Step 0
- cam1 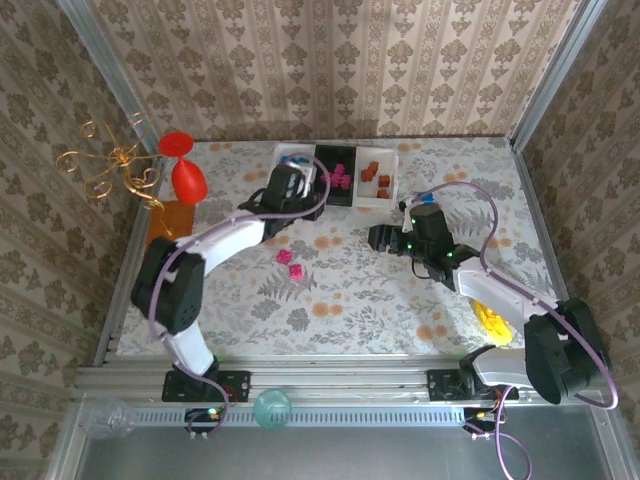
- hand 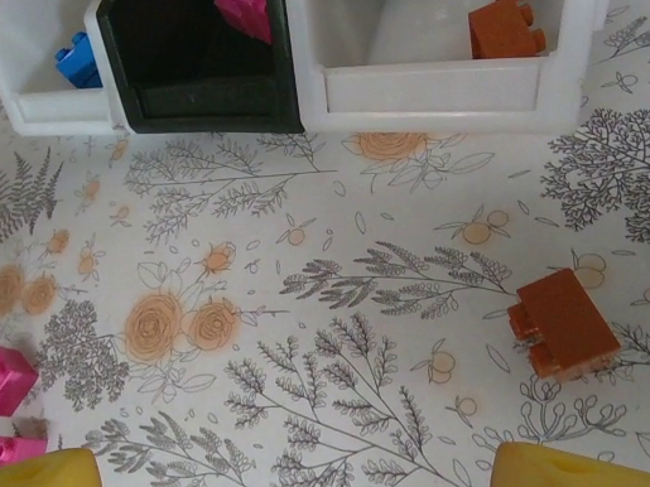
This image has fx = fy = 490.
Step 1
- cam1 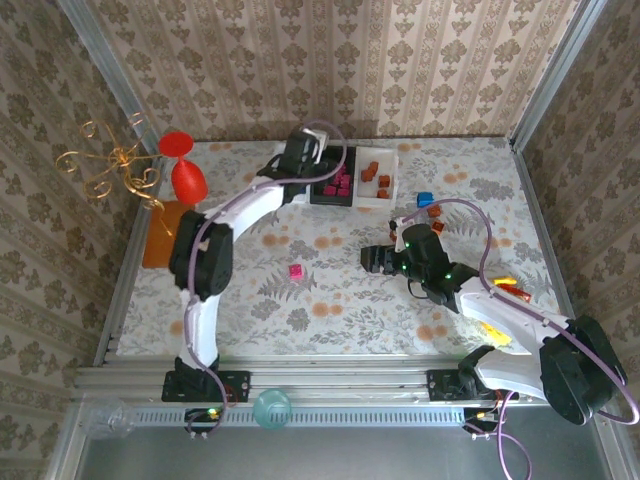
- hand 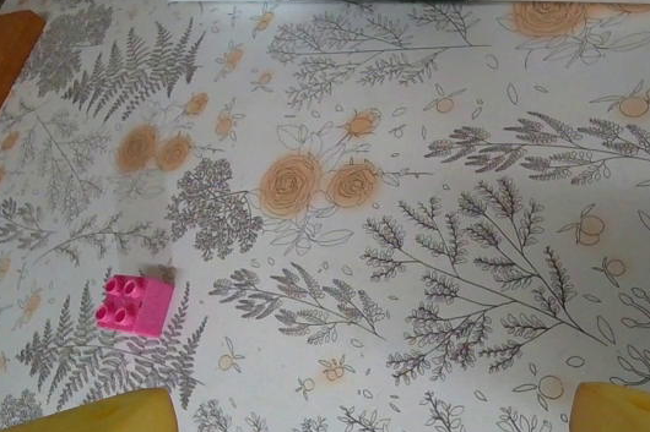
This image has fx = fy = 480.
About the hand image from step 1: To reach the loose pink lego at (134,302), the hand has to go left.
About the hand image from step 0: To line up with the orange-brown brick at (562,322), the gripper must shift right.
